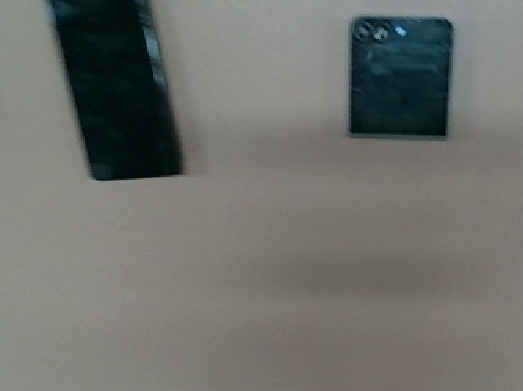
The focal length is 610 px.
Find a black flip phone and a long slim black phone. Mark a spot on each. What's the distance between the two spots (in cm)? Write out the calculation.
Black flip phone: pixel (401, 53), depth ≈ 42.0 cm
Long slim black phone: pixel (99, 2), depth ≈ 41.8 cm
Offset in the image plane ≈ 21.2 cm
Depth offset = 42.0 - 41.8 = 0.2 cm
Distance = sqrt(offset in the image plane^2 + depth offset^2) = sqrt(21.2^2 + 0.2^2) = 21.2 cm
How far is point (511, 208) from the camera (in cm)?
46.3
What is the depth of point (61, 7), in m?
0.420
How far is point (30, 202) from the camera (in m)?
0.488
